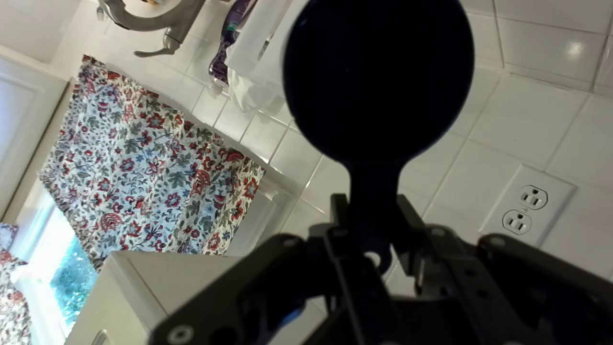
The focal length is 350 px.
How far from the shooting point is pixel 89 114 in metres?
1.086

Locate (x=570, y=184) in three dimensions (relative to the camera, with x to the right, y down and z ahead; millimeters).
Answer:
(347, 16, 465)

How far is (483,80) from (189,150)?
59.0cm

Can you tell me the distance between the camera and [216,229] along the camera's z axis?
72.3 cm

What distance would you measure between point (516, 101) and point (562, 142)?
0.279 ft

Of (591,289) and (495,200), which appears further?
(495,200)

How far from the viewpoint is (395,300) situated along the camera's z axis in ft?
0.309

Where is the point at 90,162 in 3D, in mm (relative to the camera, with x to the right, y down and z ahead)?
(-670, -32, 1082)

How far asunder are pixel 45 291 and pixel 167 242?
921mm

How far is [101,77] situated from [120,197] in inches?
15.29

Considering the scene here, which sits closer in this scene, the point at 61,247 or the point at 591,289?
the point at 591,289

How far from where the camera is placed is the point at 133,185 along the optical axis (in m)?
0.906

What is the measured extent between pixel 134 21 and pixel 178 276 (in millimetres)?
628

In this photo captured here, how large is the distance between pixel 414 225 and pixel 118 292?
1.289 feet

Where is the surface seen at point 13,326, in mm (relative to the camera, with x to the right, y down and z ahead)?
(-943, 491, 1126)

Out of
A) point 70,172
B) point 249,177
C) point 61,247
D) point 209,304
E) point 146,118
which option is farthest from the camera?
point 61,247

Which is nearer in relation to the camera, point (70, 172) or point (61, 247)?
point (70, 172)

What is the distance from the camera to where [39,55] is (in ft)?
4.915

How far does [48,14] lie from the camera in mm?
1447

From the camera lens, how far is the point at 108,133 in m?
1.030

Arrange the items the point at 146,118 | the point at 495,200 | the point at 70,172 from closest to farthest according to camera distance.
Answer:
the point at 495,200 < the point at 146,118 < the point at 70,172

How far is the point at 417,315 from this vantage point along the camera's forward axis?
0.089m

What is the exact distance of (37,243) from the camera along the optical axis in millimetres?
1400
